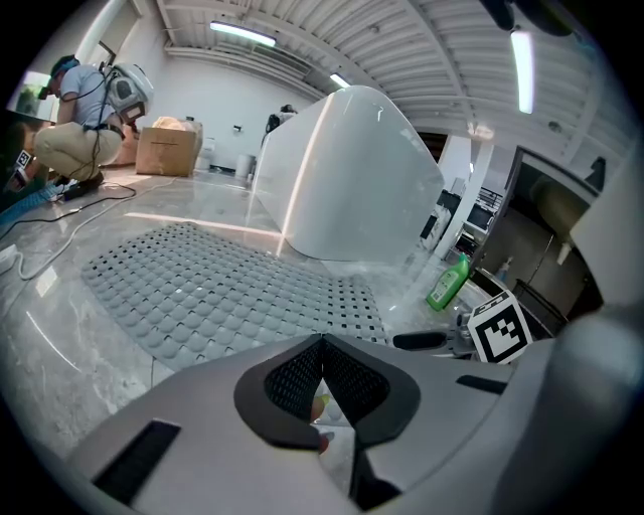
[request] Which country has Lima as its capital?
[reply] Lima is the capital of Peru.
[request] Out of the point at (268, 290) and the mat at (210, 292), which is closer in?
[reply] mat at (210, 292)
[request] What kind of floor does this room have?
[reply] A shiny, light grey floor
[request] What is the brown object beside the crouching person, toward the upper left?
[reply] A cardboard box
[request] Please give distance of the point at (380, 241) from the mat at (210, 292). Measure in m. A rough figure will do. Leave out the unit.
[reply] 0.63
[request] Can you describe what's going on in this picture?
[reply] A wide fisheye view looks past a pair of gripper jaws across a shiny floor, with a textured grey mat and a large smooth white tub-like object ahead. A person wearing a backpack is crouching at the left near a cardboard box and some cables. A green bottle and a black-and-white square marker are on the right.
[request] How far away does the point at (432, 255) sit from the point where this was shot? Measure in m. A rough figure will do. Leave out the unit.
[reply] 2.02
